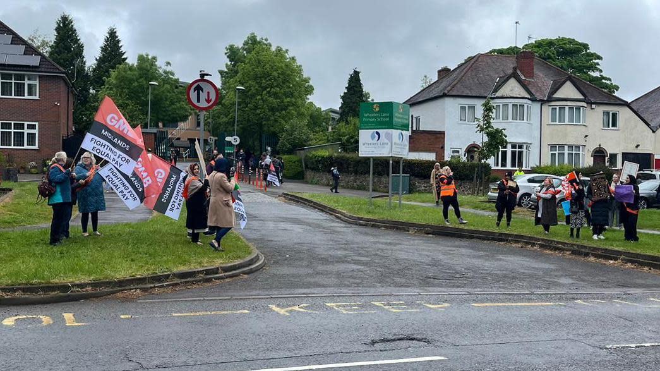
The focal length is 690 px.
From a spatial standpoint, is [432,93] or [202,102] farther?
[432,93]

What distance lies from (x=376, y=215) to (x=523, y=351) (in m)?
15.7

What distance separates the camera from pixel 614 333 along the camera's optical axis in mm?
8188

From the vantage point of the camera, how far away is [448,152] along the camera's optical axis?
49156 mm

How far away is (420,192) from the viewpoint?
3934cm

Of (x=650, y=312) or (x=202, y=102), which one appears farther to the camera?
(x=202, y=102)

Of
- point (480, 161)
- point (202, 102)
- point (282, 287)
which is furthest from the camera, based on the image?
point (480, 161)

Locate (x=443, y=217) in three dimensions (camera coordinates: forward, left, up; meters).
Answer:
(21.36, -3.53, -1.00)

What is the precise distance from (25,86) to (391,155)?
26.9 metres

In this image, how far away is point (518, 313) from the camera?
9.31m

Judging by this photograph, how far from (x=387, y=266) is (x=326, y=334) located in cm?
591

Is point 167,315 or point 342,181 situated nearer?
point 167,315

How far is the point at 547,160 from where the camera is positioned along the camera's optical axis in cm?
5112

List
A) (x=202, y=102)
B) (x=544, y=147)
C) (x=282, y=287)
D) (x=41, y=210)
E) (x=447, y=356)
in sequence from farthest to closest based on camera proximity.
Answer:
(x=544, y=147), (x=41, y=210), (x=202, y=102), (x=282, y=287), (x=447, y=356)

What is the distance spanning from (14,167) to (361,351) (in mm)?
31764

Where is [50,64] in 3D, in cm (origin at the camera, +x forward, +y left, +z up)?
(4188, 1698, 734)

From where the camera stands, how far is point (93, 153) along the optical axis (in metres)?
13.6

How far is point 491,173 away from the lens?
4859cm

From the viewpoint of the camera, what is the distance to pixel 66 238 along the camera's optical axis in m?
13.3

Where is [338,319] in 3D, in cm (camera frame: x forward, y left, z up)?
(855, -11, -166)

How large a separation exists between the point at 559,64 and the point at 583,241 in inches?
2337

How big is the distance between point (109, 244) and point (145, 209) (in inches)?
373

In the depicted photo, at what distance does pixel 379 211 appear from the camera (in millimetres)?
23844
